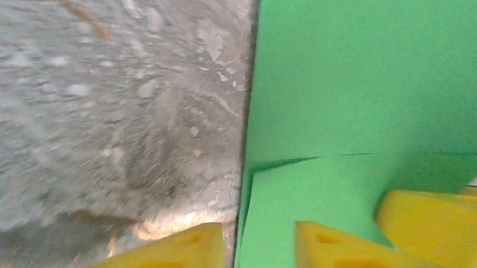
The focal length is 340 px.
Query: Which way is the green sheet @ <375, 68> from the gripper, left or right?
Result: For the green sheet @ <375, 68>, it's right.
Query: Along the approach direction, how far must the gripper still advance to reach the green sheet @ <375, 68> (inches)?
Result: Around 2.0 inches forward.
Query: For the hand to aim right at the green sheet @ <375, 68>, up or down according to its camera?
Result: Go up to aim at the green sheet @ <375, 68>.
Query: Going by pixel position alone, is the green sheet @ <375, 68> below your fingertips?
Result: No.
